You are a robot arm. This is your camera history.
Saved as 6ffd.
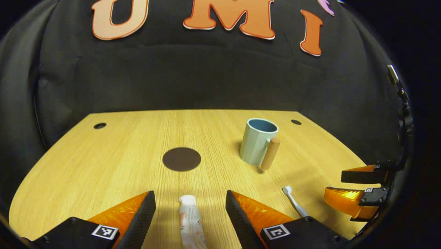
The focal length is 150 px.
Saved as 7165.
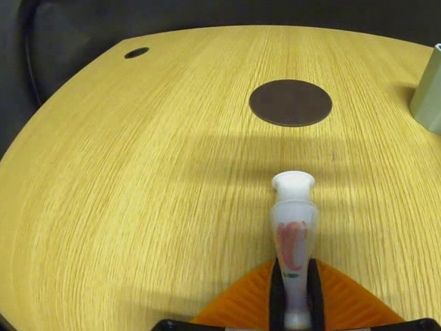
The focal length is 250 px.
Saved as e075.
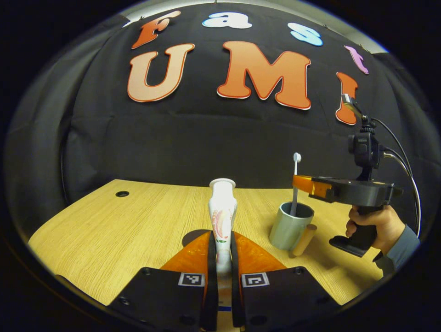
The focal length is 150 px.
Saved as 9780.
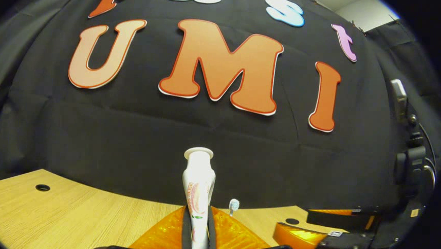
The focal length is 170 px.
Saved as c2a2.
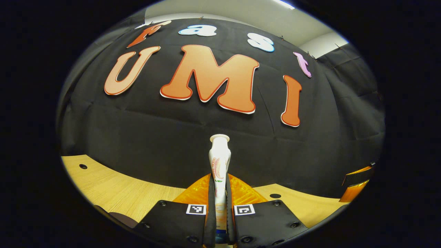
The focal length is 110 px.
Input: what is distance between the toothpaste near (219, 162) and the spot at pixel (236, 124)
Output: ~0.331 meters.
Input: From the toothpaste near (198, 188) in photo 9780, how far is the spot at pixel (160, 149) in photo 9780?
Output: ~0.417 meters.
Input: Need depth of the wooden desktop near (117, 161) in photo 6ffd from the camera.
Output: ~0.309 meters.
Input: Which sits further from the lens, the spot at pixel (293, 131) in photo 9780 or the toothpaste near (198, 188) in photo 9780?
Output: The spot at pixel (293, 131) in photo 9780.
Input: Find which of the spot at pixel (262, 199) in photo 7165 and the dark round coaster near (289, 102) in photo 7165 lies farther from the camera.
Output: The dark round coaster near (289, 102) in photo 7165.
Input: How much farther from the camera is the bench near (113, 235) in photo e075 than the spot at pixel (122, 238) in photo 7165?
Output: 0.063 meters.
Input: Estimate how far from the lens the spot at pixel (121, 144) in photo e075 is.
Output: ~0.575 meters.
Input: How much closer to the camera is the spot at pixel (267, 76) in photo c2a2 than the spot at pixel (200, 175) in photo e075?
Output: 0.155 meters.
